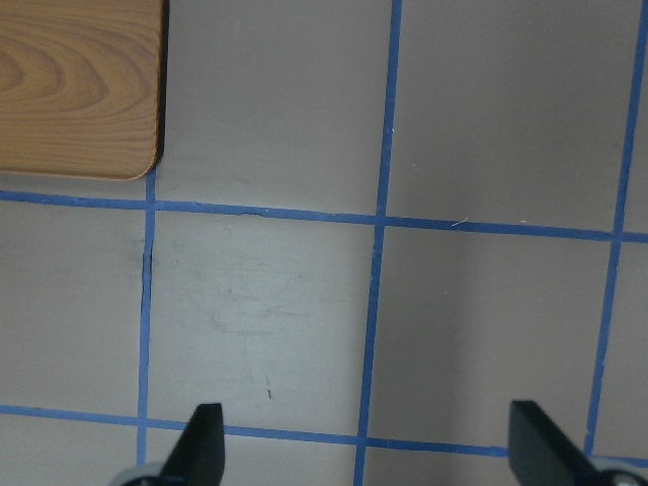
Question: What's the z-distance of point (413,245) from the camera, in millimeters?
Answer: about 485 millimeters

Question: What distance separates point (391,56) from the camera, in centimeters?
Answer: about 47.0 centimeters

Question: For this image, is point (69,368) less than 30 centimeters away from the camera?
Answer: no

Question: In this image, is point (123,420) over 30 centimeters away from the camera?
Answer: yes

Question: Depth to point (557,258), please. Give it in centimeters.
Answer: about 48.1 centimeters

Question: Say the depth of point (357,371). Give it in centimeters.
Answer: about 49.9 centimeters

